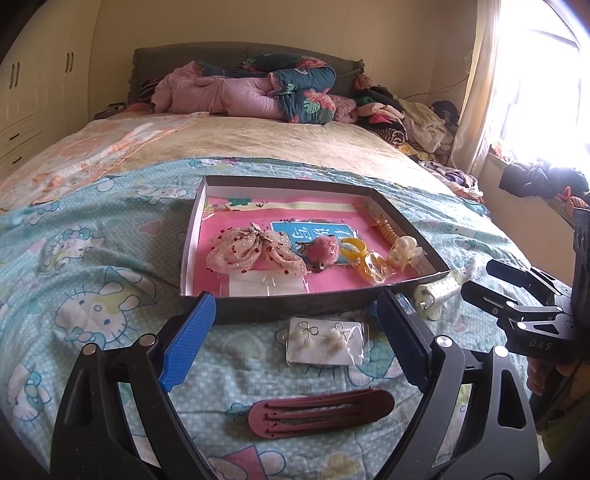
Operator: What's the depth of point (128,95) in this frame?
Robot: 138.1 centimetres
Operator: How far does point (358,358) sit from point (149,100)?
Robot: 193.0 centimetres
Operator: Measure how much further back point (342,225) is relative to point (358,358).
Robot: 17.5 centimetres
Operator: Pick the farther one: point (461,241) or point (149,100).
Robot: point (149,100)
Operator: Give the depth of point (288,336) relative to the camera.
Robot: 17.4 centimetres
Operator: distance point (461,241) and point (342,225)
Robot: 26.4 centimetres
